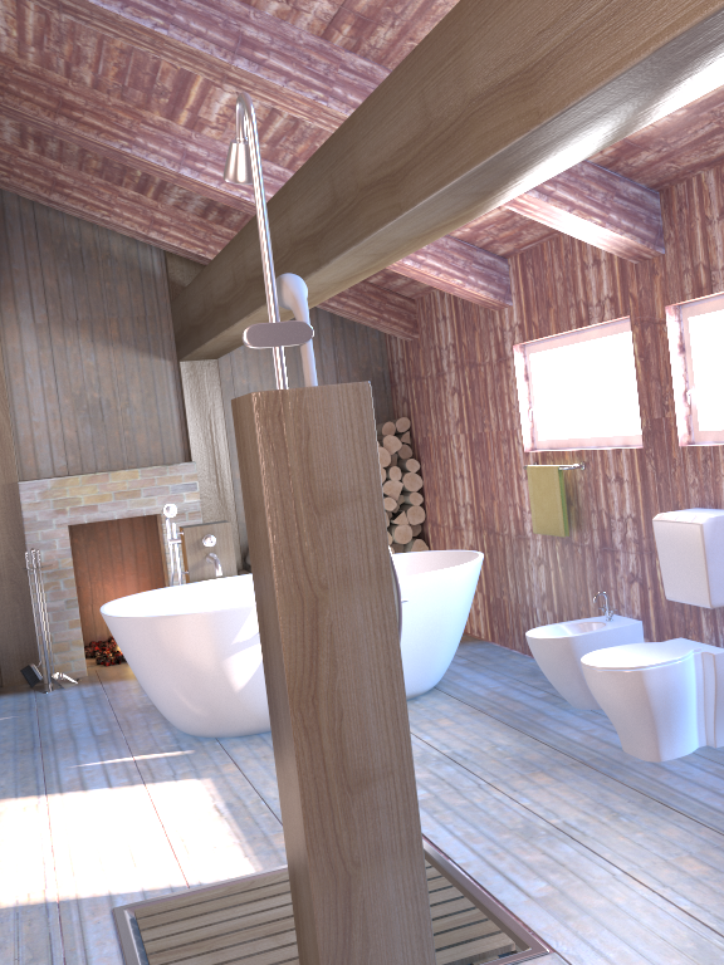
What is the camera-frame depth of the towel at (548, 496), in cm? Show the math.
Edge pixels: (545, 465), (552, 535)
Real span across the line of sight ~ 36.3 cm
Apparent span = sqrt((552 - 545)**2 + (535 - 465)**2) = 70 px
Focal length ~ 1110 px
Distance = focal length * real span / apparent span = 1110 * 36.3 / 70 = 575.6 cm
